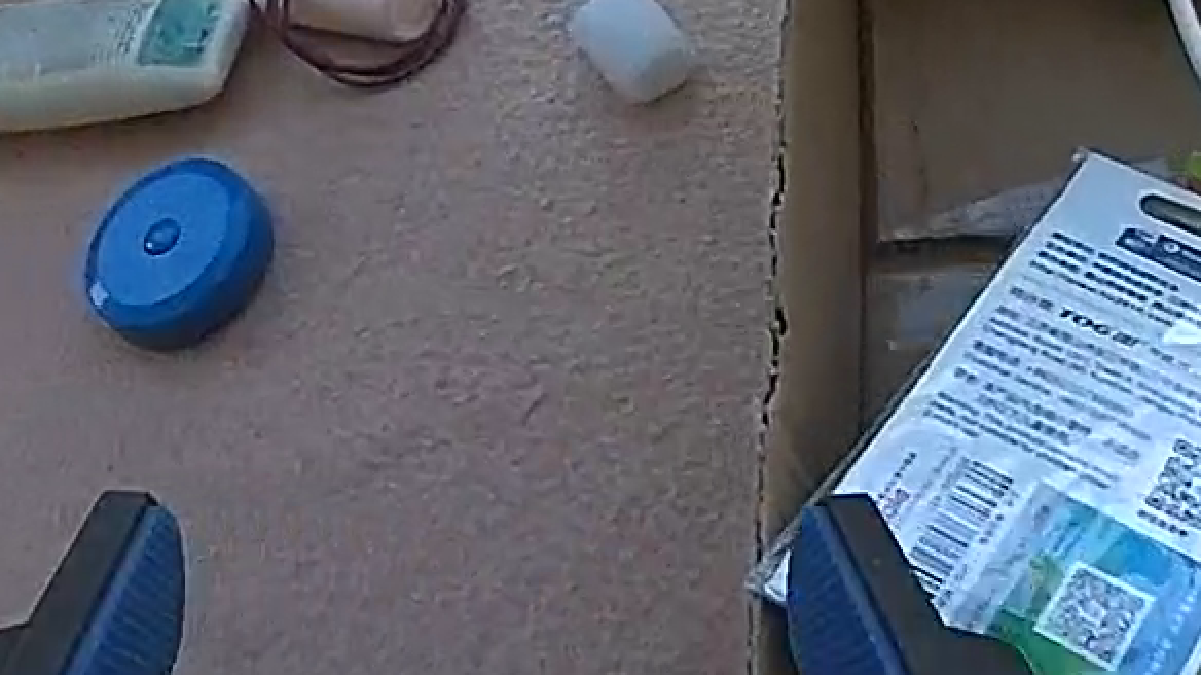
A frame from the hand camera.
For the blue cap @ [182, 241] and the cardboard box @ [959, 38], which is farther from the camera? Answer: That would be the blue cap.
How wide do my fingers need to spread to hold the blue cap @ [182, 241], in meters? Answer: Just about 0.050 meters.
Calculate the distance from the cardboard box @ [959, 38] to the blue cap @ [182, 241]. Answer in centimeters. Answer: Somewhere around 18.9 centimeters.
